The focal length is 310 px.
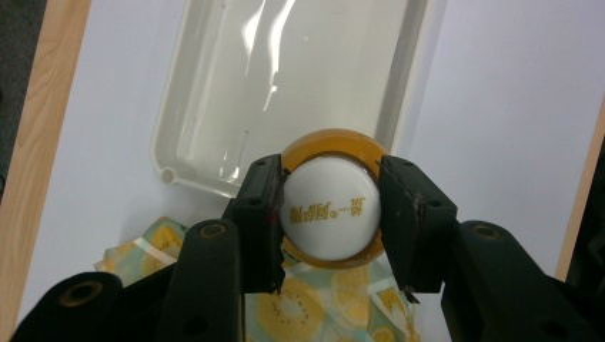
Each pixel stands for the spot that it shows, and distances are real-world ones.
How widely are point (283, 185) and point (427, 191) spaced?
1.71 inches

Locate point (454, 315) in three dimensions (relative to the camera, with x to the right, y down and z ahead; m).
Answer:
(0.034, 0.033, 0.069)

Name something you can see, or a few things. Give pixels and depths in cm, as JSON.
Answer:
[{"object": "small jar", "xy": [328, 197], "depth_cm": 9.6}]

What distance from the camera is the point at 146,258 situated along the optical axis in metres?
0.249

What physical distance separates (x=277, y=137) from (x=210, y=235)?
0.225 metres

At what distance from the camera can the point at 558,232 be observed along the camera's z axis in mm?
264

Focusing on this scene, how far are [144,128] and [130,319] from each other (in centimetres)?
29.4

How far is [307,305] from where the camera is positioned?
216 millimetres

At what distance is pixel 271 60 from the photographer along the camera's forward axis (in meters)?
0.295

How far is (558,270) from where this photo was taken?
26.7 cm

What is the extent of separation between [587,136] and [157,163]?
37.1 cm

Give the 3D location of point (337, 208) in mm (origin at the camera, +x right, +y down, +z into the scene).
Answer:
(11, 12, 96)

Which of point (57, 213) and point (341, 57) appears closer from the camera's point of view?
point (341, 57)

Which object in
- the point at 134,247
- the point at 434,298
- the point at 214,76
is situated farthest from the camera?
the point at 214,76

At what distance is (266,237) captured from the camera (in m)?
0.079

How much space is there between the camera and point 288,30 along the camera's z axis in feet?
0.960

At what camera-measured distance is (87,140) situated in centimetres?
32.5

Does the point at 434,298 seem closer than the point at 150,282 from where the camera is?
No
